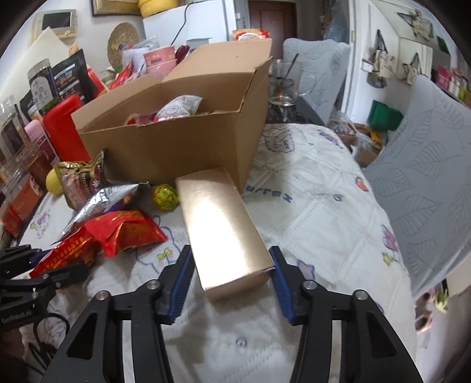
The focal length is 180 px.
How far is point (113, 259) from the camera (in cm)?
14.4
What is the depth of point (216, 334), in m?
0.102
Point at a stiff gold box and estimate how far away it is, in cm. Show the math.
Position in the image: (220, 227)
Endpoints: (189, 241), (252, 220)
Size in the image = √((252 - 189)² + (241 - 220)²) = 66 px
Actual size ≈ 4.3 cm
Distance = focal length × actual size / size in the image = 180 × 4.3 / 66 = 11.7 cm
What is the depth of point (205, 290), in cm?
9.2
